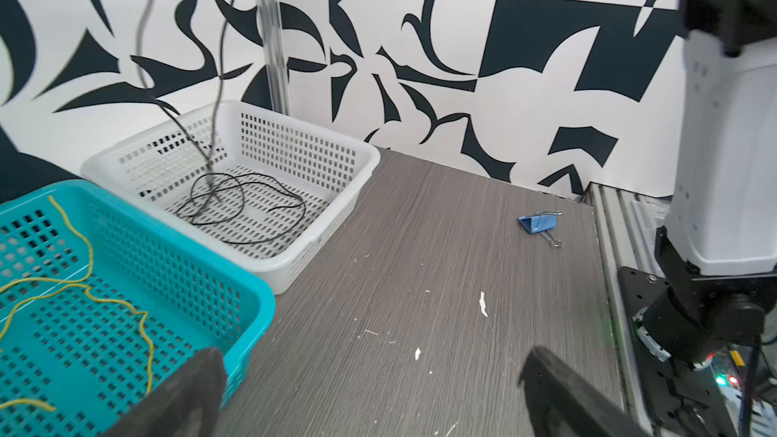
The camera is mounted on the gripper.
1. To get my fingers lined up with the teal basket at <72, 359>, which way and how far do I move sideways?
30.8 centimetres left
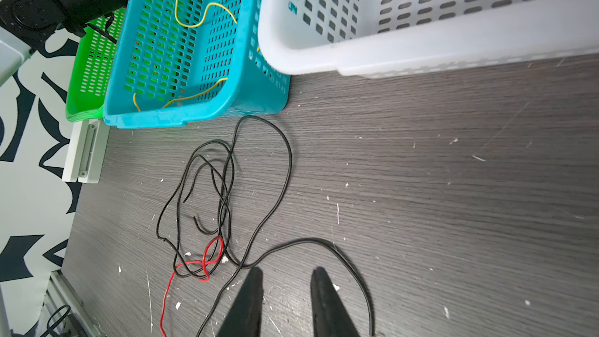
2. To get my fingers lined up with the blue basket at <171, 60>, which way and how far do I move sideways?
18.3 centimetres left
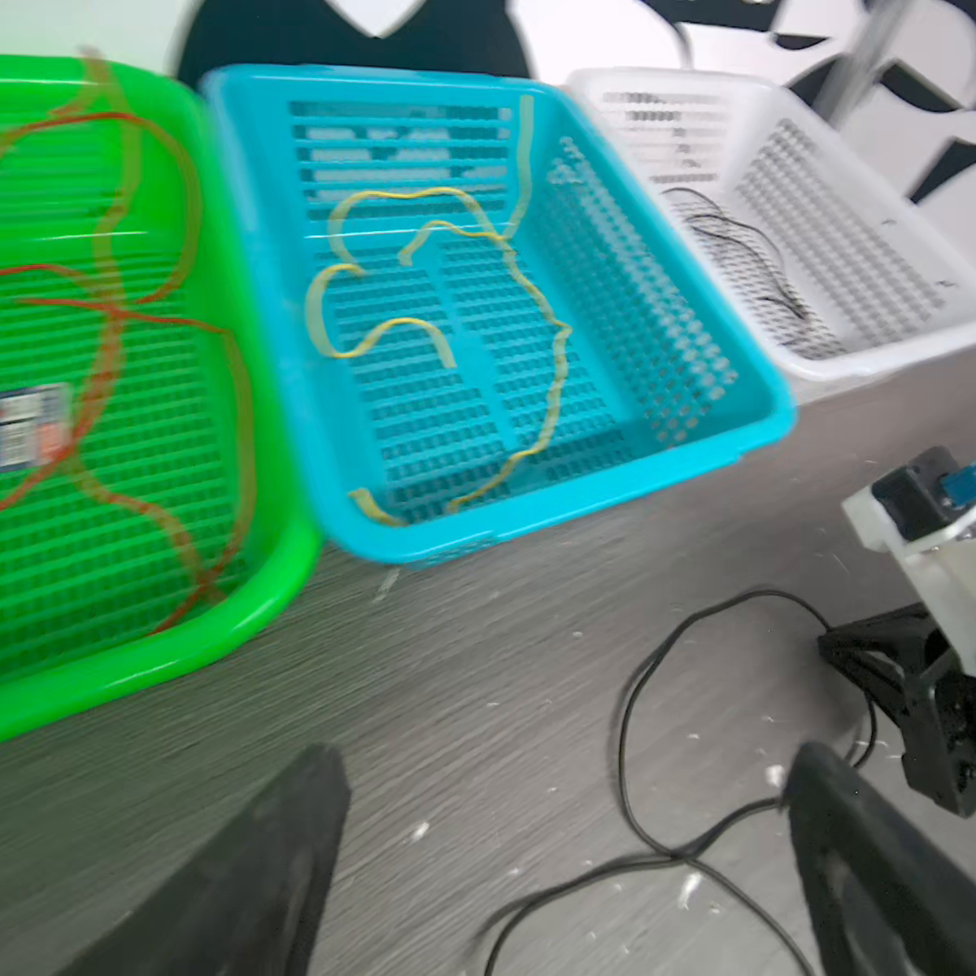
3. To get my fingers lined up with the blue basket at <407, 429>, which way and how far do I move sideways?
9.7 centimetres left
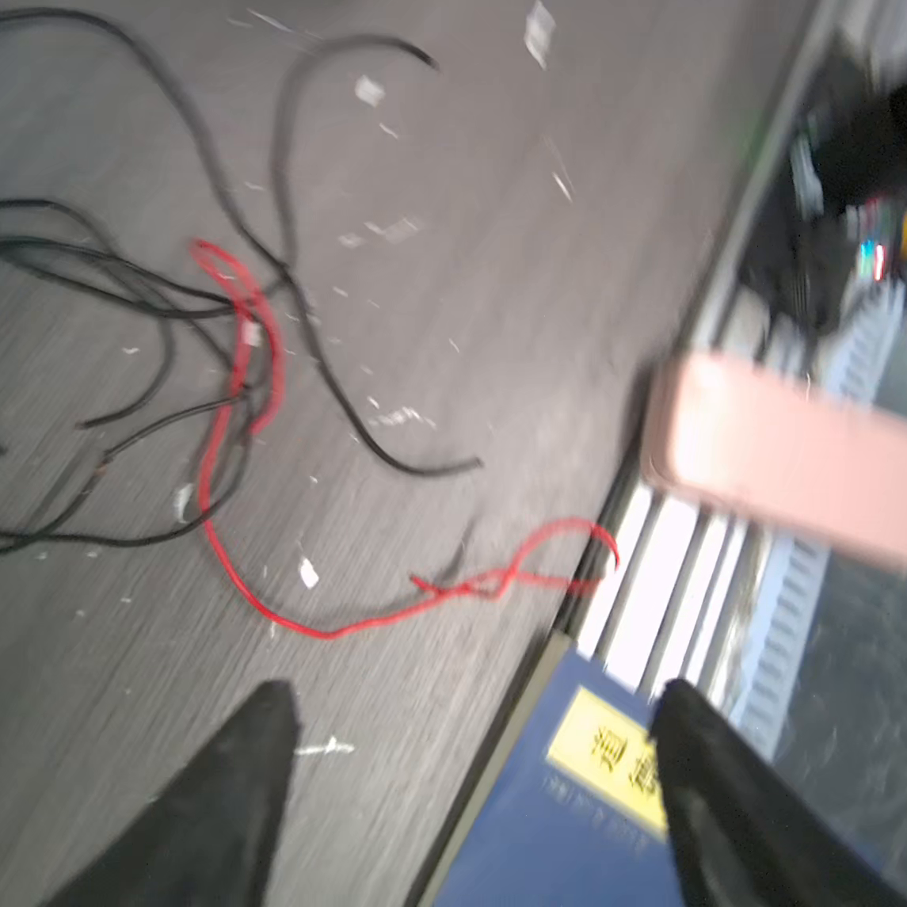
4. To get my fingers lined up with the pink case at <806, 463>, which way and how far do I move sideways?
18.3 centimetres right
